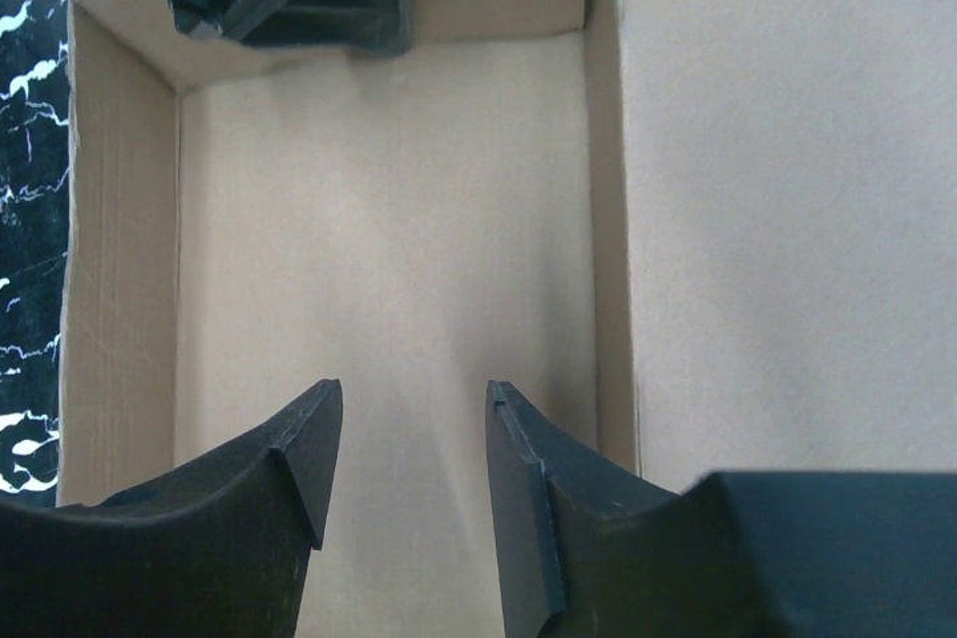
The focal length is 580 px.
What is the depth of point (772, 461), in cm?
19.9
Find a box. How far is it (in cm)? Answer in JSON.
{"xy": [350, 219], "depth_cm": 23.8}
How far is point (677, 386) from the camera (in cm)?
20.7
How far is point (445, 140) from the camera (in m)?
0.23
